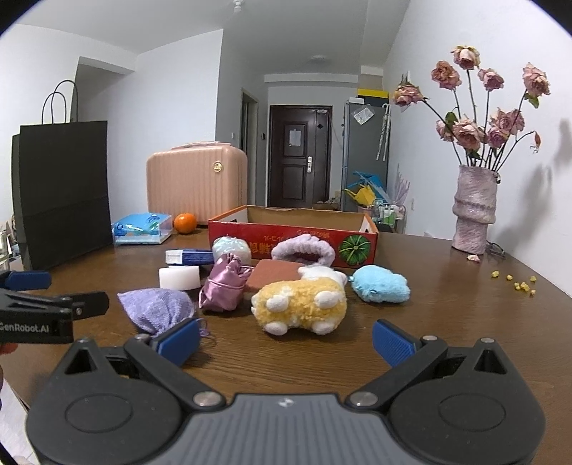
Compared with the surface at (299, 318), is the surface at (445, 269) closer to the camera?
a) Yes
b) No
b)
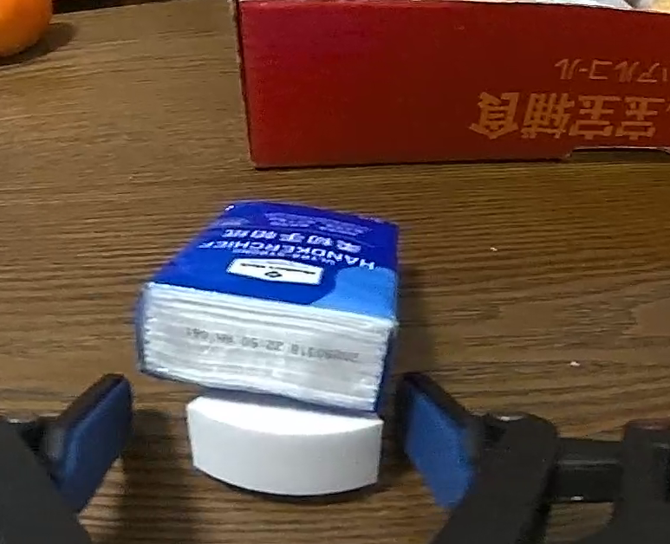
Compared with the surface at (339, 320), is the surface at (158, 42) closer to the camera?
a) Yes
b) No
b)
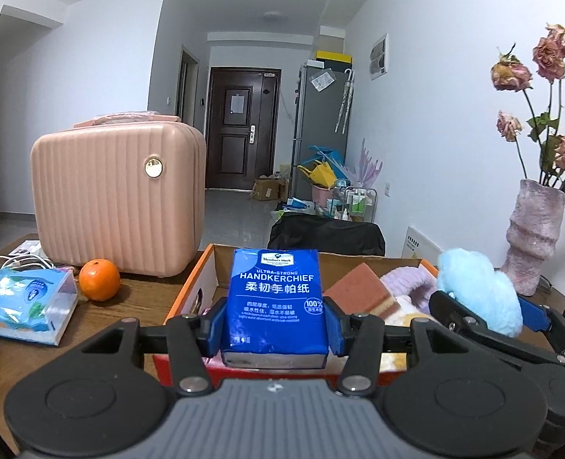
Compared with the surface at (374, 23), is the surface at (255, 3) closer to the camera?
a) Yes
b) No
b)
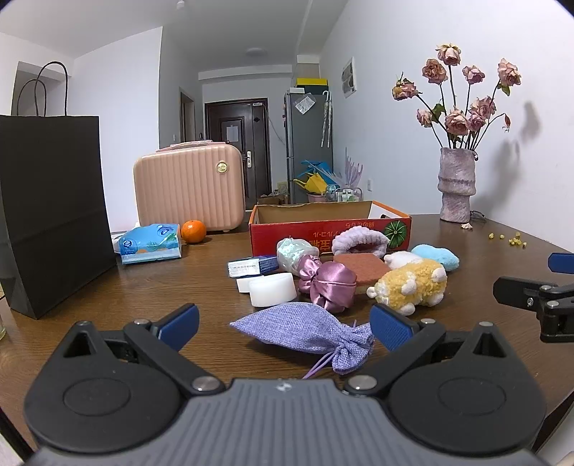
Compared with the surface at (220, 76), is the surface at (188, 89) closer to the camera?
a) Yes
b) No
a)
